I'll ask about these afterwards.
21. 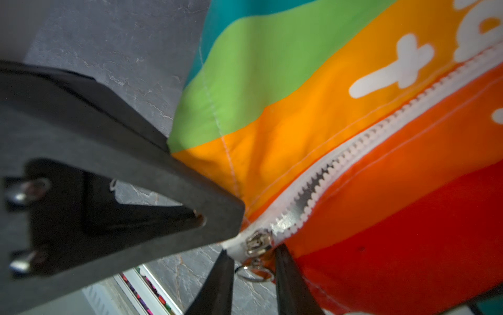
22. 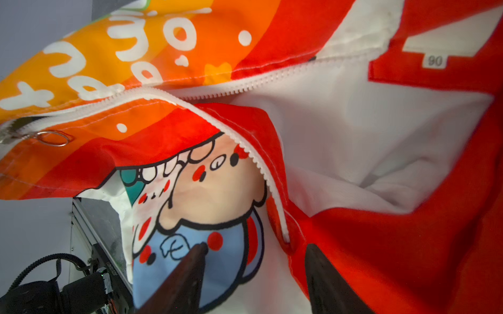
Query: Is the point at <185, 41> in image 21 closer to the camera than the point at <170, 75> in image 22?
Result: no
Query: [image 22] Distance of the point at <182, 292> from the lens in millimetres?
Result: 73 mm
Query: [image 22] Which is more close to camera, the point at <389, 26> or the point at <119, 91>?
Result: the point at <389, 26>
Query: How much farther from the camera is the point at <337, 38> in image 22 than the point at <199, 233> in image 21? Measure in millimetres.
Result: 22 mm
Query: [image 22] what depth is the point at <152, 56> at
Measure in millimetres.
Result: 117 mm
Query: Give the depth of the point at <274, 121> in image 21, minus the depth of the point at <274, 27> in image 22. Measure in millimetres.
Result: -24 mm
